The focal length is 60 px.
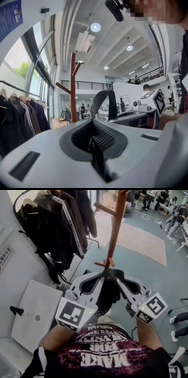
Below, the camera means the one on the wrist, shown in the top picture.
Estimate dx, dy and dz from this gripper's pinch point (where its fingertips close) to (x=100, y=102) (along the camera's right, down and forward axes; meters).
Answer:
(0.014, -0.035, 0.000)

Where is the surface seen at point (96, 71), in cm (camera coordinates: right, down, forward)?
(33.6, -256.4, 612.8)

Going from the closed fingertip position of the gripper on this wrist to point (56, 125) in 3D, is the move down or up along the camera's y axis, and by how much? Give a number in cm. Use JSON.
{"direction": "down", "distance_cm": 145.4}

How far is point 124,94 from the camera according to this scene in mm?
5249

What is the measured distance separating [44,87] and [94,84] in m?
4.67

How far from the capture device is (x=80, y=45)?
9.772ft

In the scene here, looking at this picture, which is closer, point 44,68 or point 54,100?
point 44,68

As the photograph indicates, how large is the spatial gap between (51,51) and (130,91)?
682.6cm

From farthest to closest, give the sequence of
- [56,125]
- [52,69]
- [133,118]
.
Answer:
[52,69] > [56,125] > [133,118]

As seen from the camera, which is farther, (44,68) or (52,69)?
(52,69)

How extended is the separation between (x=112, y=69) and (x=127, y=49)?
12.081 ft

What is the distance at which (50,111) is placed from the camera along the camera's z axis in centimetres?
244.8

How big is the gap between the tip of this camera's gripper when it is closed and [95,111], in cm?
1.8

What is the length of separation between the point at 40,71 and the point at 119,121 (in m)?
2.30

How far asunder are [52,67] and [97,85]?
4509 millimetres

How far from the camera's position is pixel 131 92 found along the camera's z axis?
4.71 m

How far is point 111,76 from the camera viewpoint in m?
6.82

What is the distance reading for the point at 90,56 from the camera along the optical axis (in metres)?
4.57

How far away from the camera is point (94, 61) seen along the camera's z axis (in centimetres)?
546.8

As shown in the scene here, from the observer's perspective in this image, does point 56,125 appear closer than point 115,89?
Yes

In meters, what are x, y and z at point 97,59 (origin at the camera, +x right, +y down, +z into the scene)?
(0.403, -3.631, 5.239)

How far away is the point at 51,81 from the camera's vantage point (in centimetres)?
240.7

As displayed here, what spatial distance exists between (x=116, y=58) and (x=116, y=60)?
0.687ft

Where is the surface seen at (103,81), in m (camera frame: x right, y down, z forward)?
(1.152, -1.447, 6.406)

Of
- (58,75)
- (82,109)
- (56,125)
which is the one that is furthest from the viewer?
(82,109)

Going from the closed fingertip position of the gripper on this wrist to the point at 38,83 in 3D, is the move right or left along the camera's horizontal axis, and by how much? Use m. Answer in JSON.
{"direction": "left", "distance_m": 1.816}

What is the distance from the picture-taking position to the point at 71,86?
0.961 feet
